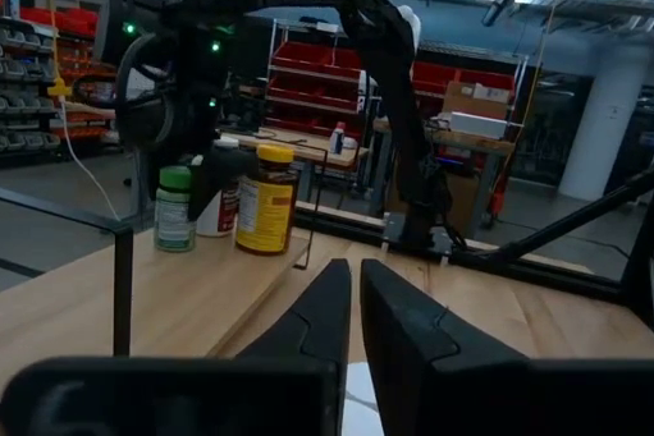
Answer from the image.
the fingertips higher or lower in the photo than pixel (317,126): lower
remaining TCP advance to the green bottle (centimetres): 34.6
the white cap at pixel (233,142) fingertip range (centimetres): 43.5
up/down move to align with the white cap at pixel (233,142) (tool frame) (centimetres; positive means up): -4.1
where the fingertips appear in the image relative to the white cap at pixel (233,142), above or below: below
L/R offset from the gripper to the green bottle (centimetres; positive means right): -18.4
